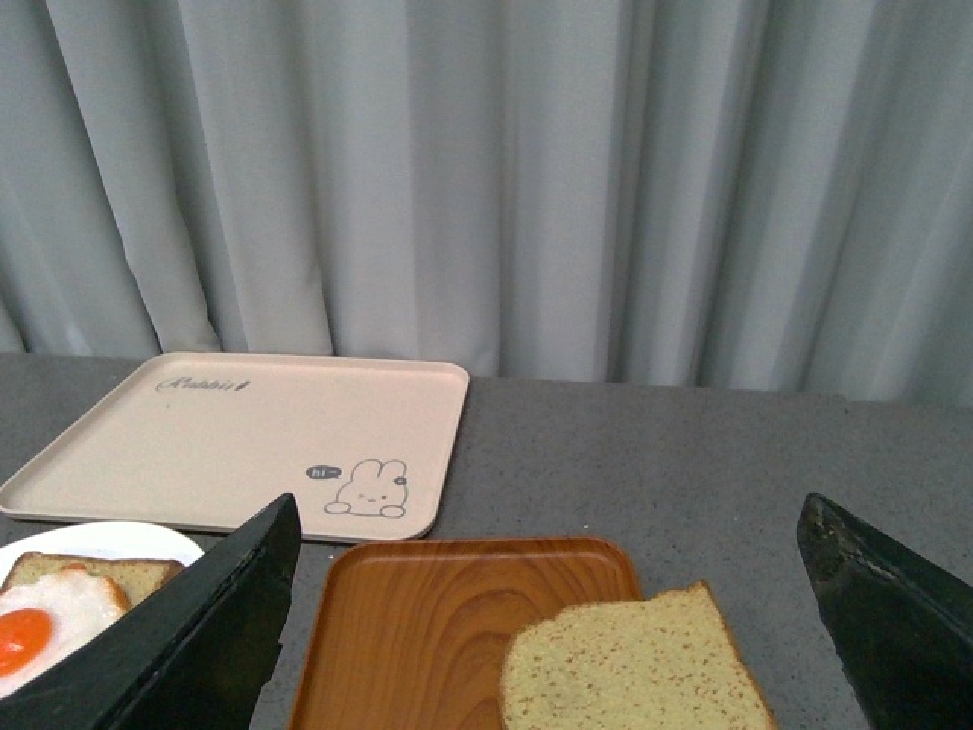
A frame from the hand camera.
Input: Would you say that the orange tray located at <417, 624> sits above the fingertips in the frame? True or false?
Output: False
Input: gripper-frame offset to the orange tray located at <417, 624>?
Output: 57 millimetres left, 287 millimetres down, 196 millimetres forward
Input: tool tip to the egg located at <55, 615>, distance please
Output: 388 millimetres
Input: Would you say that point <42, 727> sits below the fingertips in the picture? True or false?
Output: True
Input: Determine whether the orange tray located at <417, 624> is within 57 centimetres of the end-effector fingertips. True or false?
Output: True
